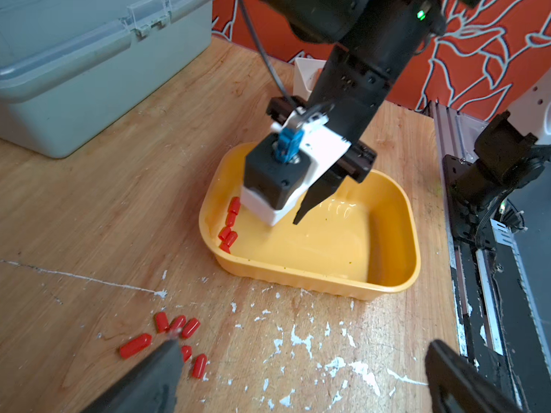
[INFO] forward end effector travel left to the yellow tray seen at column 351, row 252: 8.6in
[INFO] offset to the storage box seen at column 43, row 91, gripper frame: left: 10.7in / up: 3.0in / forward: 8.8in
[INFO] lateral correction for the yellow tray seen at column 351, row 252: right
